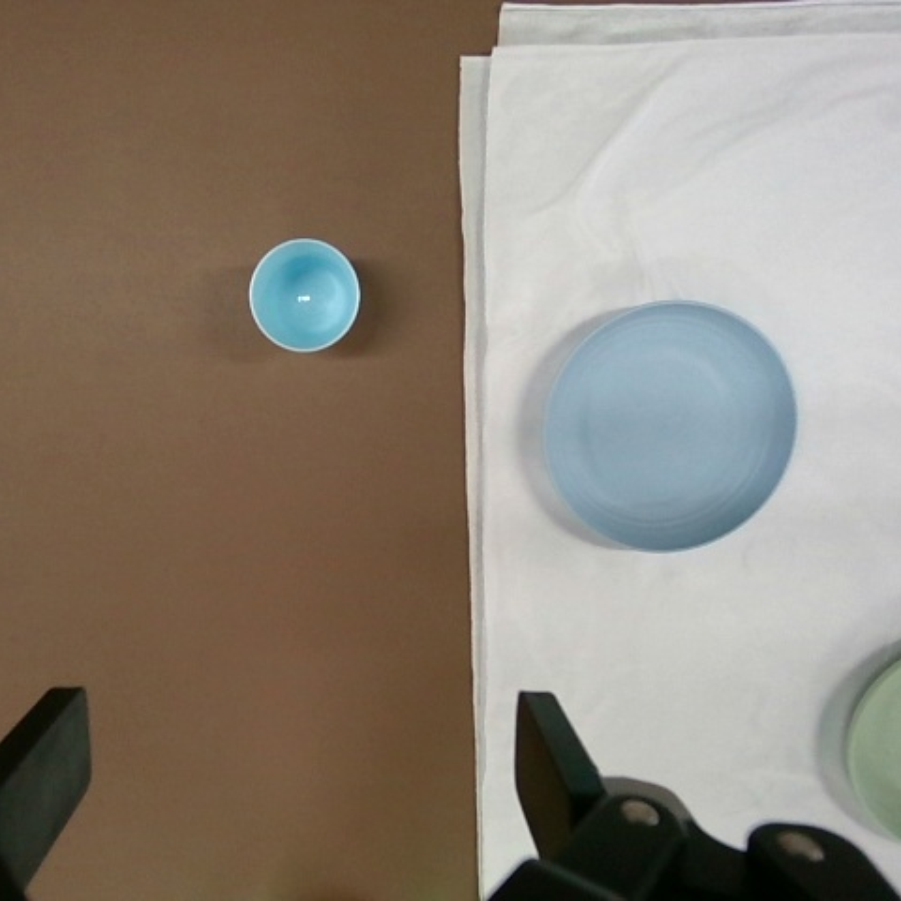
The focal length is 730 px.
Width-wise, the blue plate at x=669, y=427 comes in at 203 millimetres.
The z-distance from the camera to the cup at x=305, y=297 is 572 millimetres.
